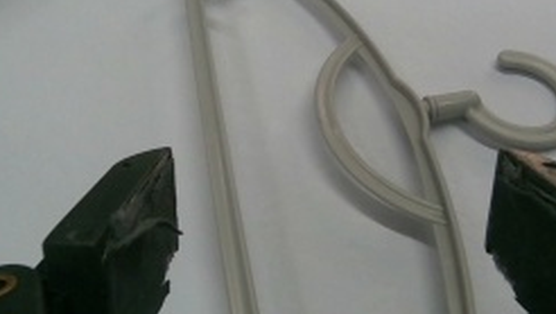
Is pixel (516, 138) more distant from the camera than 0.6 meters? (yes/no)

no

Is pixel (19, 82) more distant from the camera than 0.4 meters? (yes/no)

no

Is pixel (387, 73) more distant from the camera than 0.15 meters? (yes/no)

yes

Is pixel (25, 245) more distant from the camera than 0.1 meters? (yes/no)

yes

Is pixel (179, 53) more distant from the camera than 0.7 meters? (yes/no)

no

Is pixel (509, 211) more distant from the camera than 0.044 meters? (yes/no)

yes

